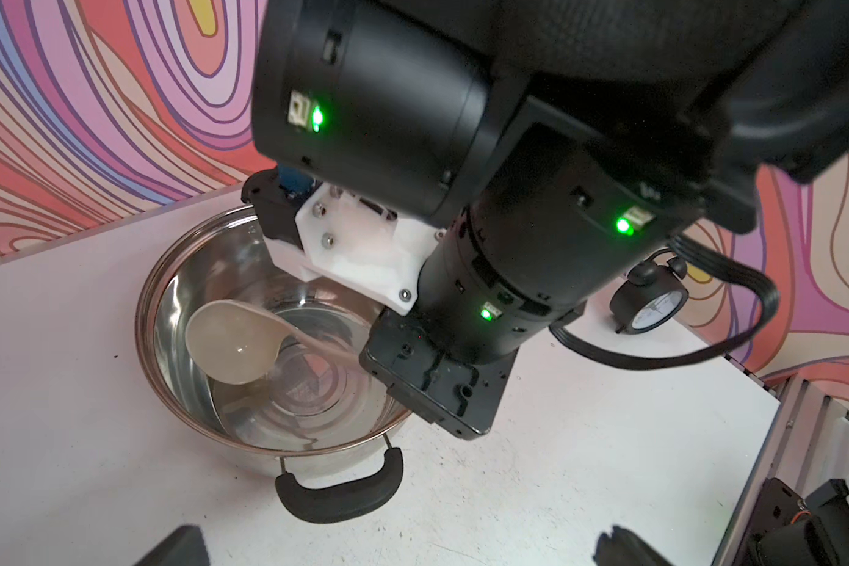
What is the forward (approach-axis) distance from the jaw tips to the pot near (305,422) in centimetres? 26.1 cm
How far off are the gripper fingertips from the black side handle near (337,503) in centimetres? 17.7 cm
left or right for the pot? Left
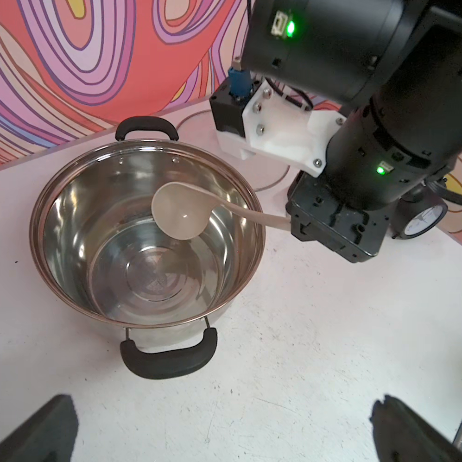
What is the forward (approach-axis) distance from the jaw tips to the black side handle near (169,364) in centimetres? 12.6 cm
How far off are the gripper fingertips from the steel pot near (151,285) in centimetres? 35.6 cm
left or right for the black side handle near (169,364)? Left
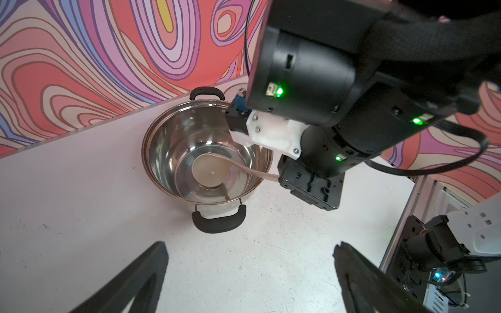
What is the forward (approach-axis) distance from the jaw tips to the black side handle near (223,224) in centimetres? 12.9 cm
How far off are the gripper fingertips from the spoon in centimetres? 38.4 cm
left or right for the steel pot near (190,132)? Left
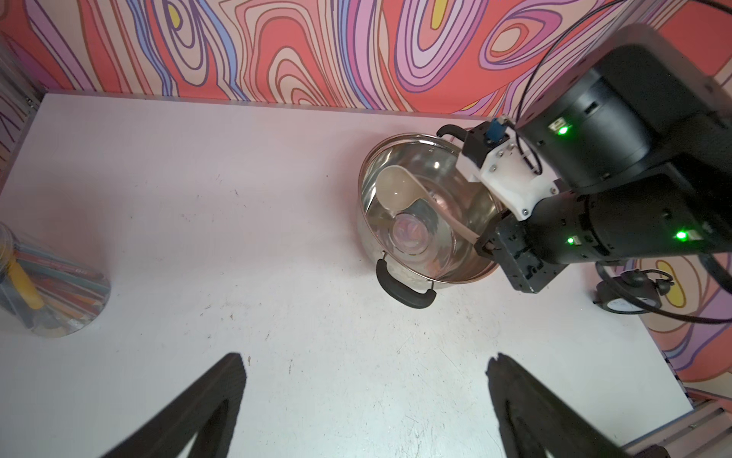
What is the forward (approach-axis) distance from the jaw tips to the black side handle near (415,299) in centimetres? 18.1 cm
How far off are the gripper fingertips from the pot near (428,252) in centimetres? 41.6 cm
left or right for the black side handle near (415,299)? Right
